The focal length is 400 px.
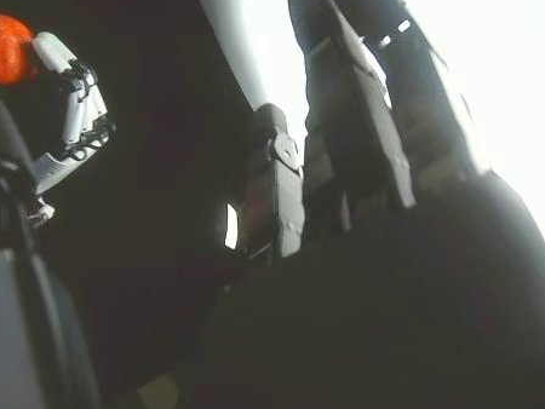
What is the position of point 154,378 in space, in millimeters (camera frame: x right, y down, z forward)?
(-355, 529, 1287)

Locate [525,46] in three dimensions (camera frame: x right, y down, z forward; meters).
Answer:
(0.240, -0.151, 0.351)

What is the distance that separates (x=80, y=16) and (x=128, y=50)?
0.312ft

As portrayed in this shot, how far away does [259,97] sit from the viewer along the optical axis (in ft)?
2.181

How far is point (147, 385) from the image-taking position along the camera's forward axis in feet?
4.230

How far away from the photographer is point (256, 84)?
65.5 cm

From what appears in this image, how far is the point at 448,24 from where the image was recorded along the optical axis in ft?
1.283

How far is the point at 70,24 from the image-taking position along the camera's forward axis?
0.764 meters

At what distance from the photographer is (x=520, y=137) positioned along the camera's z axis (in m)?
0.395

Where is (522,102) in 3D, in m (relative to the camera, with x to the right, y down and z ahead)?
(0.254, -0.104, 0.377)

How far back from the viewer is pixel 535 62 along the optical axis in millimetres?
351

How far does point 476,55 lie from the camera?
15.21 inches

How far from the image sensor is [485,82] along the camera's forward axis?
39.4 centimetres
